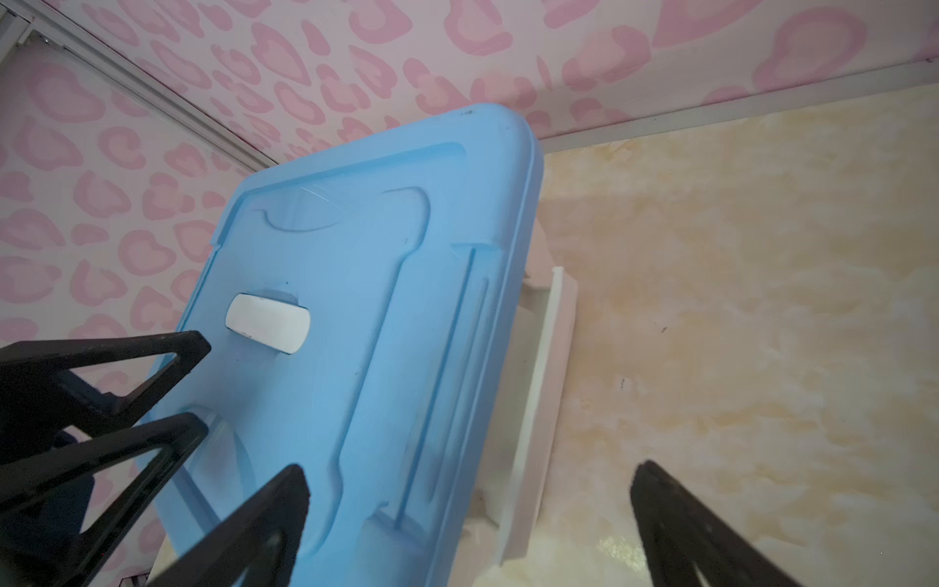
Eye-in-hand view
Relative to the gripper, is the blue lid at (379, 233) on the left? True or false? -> true
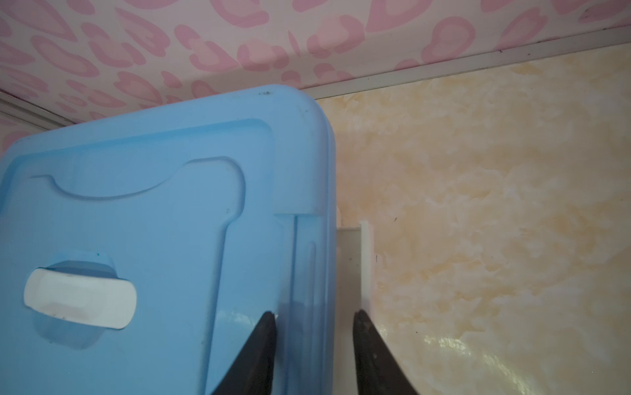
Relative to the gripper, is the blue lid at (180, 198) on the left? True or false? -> true
